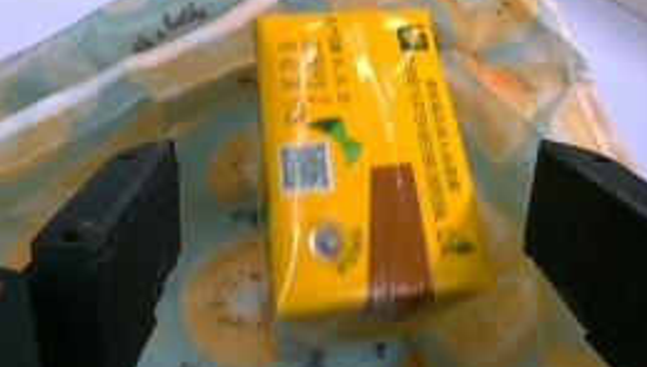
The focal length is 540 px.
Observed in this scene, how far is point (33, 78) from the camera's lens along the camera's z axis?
154mm

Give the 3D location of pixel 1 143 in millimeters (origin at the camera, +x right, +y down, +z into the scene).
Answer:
(-88, -11, 144)

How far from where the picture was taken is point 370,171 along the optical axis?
0.103m

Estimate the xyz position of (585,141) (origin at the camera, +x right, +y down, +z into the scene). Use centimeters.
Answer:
(9.4, -1.6, 19.7)

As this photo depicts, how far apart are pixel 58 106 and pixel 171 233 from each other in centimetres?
7.8

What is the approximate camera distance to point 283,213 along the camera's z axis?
0.099m

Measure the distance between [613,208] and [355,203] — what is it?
0.137 ft

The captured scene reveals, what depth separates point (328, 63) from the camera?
0.109 meters

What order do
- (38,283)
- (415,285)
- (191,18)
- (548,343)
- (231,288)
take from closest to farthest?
(38,283)
(415,285)
(548,343)
(191,18)
(231,288)

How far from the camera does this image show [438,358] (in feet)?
0.573

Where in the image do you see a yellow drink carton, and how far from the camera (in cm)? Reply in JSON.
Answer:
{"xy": [358, 168], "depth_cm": 10.3}

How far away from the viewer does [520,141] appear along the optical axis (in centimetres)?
15.8

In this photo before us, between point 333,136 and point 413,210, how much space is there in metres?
0.021

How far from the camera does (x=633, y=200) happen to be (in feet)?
0.255

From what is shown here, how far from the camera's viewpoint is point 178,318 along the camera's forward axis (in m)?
0.193

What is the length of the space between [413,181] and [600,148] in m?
0.124

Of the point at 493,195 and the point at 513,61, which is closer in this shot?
the point at 493,195

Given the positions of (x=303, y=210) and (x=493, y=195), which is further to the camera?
(x=493, y=195)
